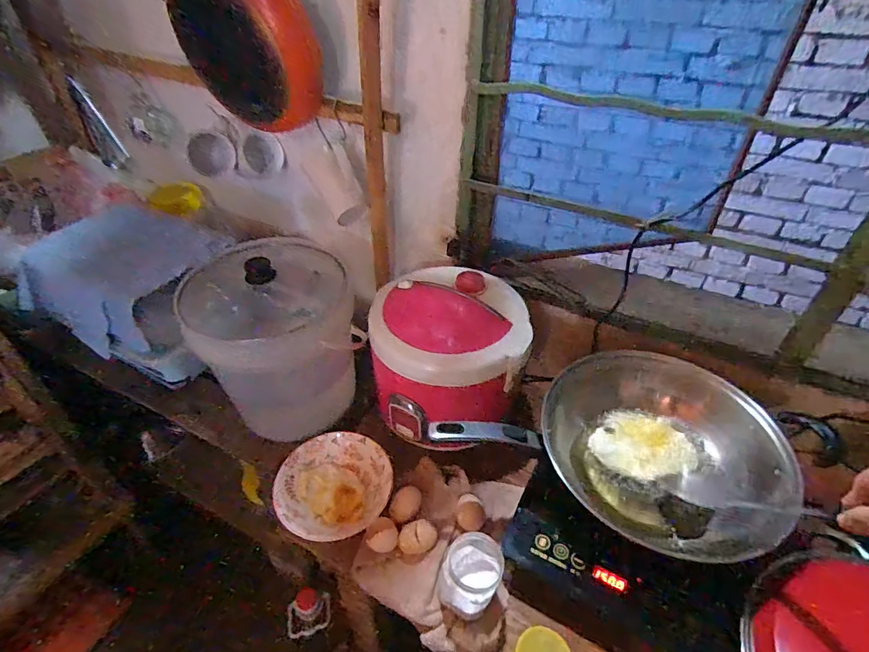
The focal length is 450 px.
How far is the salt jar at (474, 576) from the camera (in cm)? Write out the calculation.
Edges: (490, 537), (451, 610)
Physical size ≈ 10.8 cm
Size in the image = √((490 - 451)² + (610 - 537)²) = 83 px
Distance = focal length × physical size / size in the image = 450 × 10.8 / 83 = 58.6 cm
